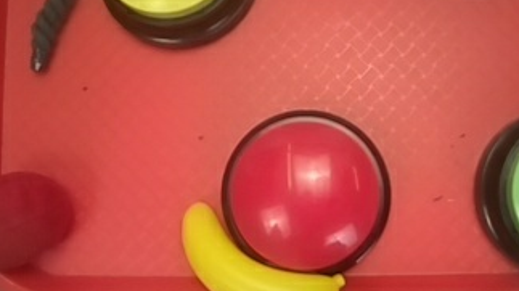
closer one (the felt strawberry, the red tray) - the felt strawberry
viewer distance to the red button - 0.241 m
sensor-to-toy banana distance - 0.251 m
